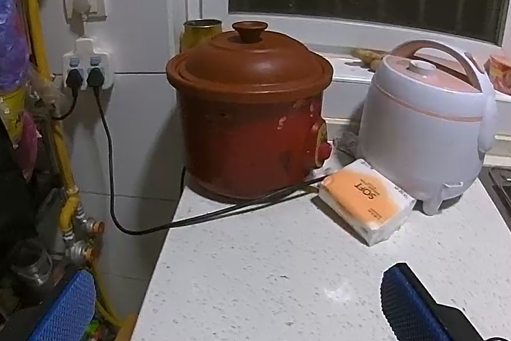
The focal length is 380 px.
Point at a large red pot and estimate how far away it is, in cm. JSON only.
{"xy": [249, 85], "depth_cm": 45.0}
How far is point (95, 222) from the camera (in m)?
0.85
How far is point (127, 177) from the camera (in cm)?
80.9
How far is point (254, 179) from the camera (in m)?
0.52
